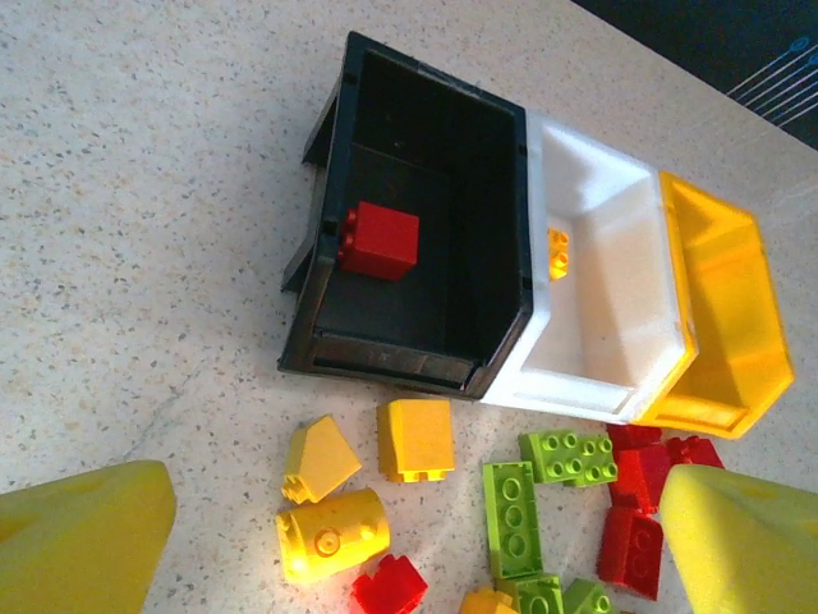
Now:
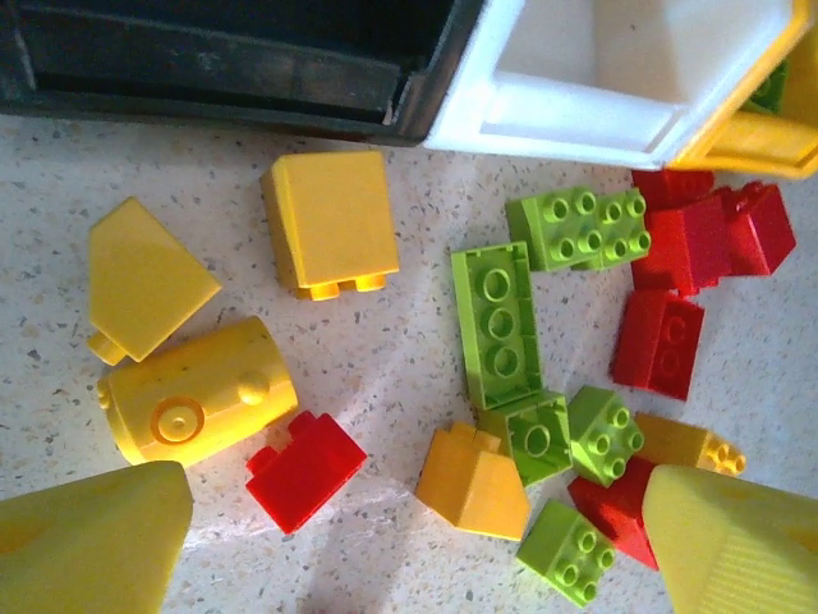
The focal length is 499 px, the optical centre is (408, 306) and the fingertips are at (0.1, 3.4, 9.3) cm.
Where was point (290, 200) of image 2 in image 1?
[401, 422]
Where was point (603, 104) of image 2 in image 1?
[585, 385]
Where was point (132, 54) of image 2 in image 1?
[355, 352]
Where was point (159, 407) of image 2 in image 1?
[319, 531]
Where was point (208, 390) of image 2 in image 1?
[346, 526]
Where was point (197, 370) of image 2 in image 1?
[340, 513]
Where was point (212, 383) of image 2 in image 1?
[348, 522]
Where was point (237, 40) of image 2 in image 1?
[401, 348]
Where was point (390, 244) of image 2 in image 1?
[450, 453]
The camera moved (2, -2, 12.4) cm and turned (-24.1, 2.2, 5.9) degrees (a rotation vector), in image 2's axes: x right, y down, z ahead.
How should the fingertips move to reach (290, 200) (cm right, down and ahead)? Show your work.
In image 1: (401, 422)
Lens distortion: small
Corrected for the turn = (401, 422) rotated by (24.1, -2.2, -5.9) degrees = (383, 210)
Disparity in x = 383 - 290 = 93 px
Pixels from centre = 383 - 408 = -25 px
Depth = (focal length * move right - pixels from centre * move ahead) / disparity = (499 * 2 - (-25) * 12.4) / 93 = (998 - (-310)) / 93 = 1308 / 93 = 14.1 cm
Right of the camera = (x - centre x) * depth / focal length = (290 - 408) * 14.1 / 499 = -3.3 cm
Down from the camera = (y - centre y) * depth / focal length = (200 - 306) * 14.1 / 499 = -3.0 cm
From the fingertips = (right, down, depth) - fingertips = (-3.3, -3.0, 14.1) - (0.1, 3.4, 9.3) = (-3.4, -6.4, 4.8) cm
Between the fingers? no
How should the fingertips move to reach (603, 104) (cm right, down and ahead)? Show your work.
In image 1: (585, 385)
Lens distortion: small
Corrected for the turn = (585, 385) rotated by (24.1, -2.2, -5.9) degrees = (565, 154)
Disparity in y = 154 - 104 = 50 px
Pixels from centre = 154 - 306 = -152 px
Depth = (focal length * move down - pixels from centre * move ahead) / disparity = (499 * (-2) - (-152) * 12.4) / 50 = (-998 - (-1884.8)) / 50 = 886.8 / 50 = 17.7 cm
Right of the camera = (x - centre x) * depth / focal length = (603 - 408) * 17.7 / 499 = 6.9 cm
Down from the camera = (y - centre y) * depth / focal length = (104 - 306) * 17.7 / 499 = -7.2 cm
From the fingertips = (right, down, depth) - fingertips = (6.9, -7.2, 17.7) - (0.1, 3.4, 9.3) = (6.8, -10.6, 8.4) cm
Between the fingers? no
